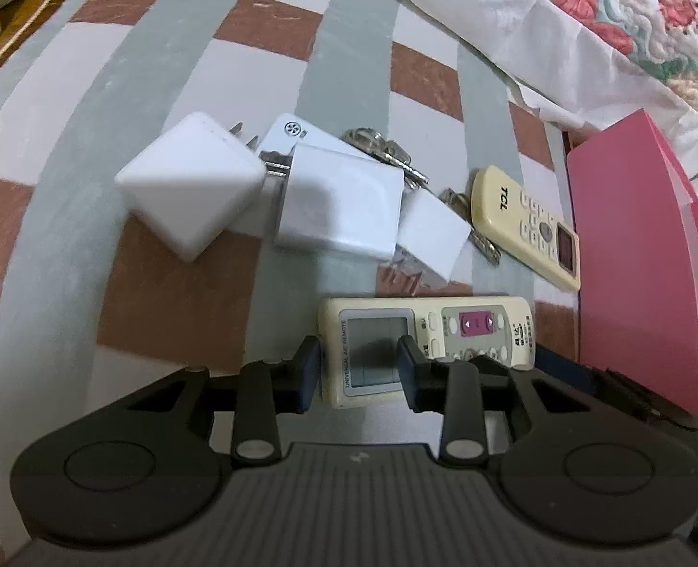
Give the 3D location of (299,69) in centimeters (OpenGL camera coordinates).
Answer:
(-3.5, 14.5, -21.0)

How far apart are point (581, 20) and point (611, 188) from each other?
17.1 centimetres

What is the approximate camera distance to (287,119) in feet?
0.61

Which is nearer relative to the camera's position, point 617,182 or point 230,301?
point 230,301

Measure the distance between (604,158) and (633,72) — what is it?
12.6 cm

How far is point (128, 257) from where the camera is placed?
0.489ft

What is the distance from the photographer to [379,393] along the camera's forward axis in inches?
6.13

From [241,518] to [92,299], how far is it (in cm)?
14.3

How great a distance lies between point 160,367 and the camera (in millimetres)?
145

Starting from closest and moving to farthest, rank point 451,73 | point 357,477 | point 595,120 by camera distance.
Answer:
1. point 357,477
2. point 451,73
3. point 595,120

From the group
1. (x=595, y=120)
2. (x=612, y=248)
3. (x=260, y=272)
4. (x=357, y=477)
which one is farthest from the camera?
(x=595, y=120)

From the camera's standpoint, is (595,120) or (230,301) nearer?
(230,301)

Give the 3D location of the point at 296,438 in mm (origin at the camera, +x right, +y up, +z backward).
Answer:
(-25, -75, -160)

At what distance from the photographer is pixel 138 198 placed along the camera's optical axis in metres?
0.13

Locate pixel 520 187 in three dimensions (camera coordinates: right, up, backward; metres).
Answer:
(0.128, 0.071, -0.239)

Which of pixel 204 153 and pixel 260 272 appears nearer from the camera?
pixel 204 153

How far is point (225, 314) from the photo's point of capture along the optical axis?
16.2 cm

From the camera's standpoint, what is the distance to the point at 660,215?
20.0 centimetres

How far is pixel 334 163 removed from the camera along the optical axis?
0.531 feet

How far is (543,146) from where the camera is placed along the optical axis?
304mm

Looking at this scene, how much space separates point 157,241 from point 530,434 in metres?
0.17

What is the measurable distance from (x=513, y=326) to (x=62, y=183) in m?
0.28

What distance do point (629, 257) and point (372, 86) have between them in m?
0.25
